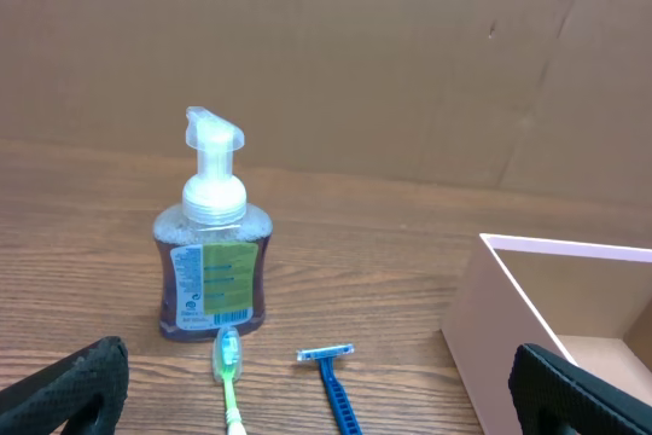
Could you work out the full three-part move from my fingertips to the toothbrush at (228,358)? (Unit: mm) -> Move 66 mm to the left, 137 mm down and 133 mm forward.
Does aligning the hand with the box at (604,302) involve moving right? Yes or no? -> Yes.
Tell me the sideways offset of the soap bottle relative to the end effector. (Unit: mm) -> Something like 72 mm to the left.
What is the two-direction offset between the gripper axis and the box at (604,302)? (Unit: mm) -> Aligning the claw with the box at (604,302) in the end effector's frame takes 251 mm to the right and 147 mm down.
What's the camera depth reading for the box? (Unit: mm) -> That's 346 mm.
